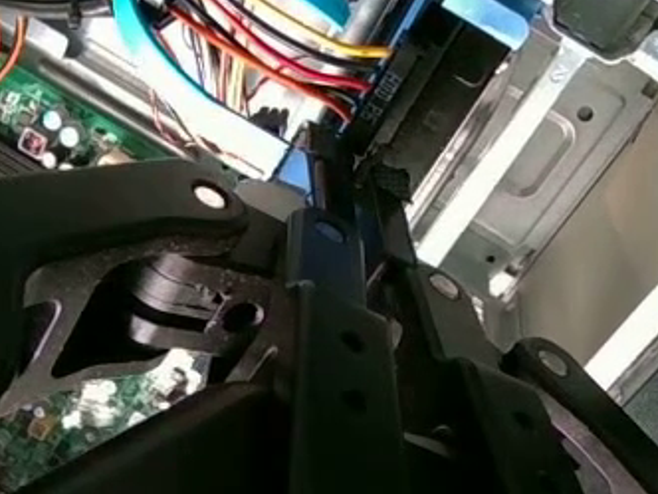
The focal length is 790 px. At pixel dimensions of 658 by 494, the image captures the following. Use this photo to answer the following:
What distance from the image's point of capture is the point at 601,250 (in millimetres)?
262

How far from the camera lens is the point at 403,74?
15.4 centimetres

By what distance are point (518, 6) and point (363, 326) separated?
0.251 feet

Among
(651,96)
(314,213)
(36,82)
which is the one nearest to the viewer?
(314,213)

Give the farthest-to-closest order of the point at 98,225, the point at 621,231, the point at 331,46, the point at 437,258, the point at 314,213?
1. the point at 621,231
2. the point at 437,258
3. the point at 331,46
4. the point at 314,213
5. the point at 98,225

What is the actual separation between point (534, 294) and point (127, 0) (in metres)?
0.207

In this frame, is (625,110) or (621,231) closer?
(621,231)

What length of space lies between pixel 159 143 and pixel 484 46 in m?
0.208

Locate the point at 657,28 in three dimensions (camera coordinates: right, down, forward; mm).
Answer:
(61, -40, 147)

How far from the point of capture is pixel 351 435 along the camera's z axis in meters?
0.079

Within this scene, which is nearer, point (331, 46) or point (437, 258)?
point (331, 46)

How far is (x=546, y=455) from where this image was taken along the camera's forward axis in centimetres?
9.0

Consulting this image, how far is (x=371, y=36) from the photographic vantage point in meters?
0.162

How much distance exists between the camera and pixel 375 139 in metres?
0.166

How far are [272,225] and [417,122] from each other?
0.054m

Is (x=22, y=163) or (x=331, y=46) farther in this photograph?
(x=22, y=163)

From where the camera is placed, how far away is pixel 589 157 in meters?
0.314

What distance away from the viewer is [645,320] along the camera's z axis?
158 millimetres

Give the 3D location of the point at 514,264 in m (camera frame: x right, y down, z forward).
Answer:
(0.078, 0.008, 0.336)

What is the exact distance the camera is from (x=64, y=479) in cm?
6.9

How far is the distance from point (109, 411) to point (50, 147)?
0.138 m

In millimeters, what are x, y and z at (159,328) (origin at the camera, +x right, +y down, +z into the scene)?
(-24, 11, 110)

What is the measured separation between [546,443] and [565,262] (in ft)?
0.697
